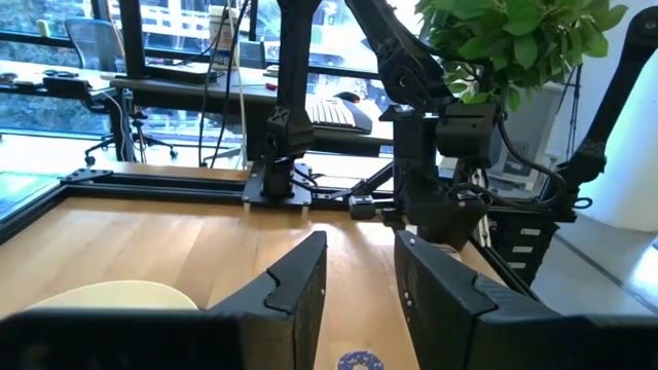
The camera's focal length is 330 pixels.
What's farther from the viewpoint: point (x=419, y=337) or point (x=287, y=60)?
Point (x=287, y=60), I'd say.
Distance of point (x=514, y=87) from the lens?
The depth is 0.427 meters.
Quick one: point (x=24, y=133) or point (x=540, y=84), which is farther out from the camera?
Looks like point (x=24, y=133).
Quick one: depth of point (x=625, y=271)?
Looks like 1.960 meters.
